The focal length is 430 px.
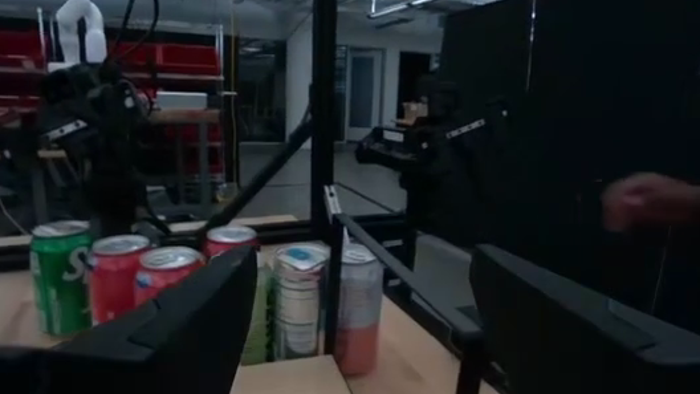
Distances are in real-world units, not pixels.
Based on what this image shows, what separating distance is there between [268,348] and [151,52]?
139.81 inches

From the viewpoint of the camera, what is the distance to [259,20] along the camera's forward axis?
4.304m

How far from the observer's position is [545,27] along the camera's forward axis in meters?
2.051

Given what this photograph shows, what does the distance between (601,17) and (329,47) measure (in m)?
1.692

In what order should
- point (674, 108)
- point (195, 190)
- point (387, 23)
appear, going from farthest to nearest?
point (387, 23) → point (195, 190) → point (674, 108)

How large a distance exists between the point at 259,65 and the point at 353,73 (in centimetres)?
101.9

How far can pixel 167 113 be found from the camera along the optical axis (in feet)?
8.415

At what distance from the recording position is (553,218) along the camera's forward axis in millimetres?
2162

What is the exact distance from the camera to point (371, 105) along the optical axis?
4809 millimetres

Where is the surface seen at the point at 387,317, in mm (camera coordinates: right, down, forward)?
(48, 155, 558)

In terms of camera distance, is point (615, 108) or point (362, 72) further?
point (362, 72)

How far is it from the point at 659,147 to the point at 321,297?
195.7 centimetres

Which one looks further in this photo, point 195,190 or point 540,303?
point 195,190

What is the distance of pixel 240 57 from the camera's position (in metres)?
4.280

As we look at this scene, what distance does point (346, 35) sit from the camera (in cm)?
458.3

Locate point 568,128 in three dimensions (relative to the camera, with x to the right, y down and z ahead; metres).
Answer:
(1.019, -0.324, 2.050)

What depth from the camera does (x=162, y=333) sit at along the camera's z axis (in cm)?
6.1

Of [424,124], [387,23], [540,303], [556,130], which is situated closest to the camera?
[540,303]

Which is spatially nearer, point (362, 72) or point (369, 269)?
point (369, 269)

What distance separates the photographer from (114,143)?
578 millimetres

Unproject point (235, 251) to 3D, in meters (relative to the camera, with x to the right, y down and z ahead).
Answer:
(-0.027, 0.013, 0.099)

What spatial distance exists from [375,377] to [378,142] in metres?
0.783

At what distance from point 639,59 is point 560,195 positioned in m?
0.669
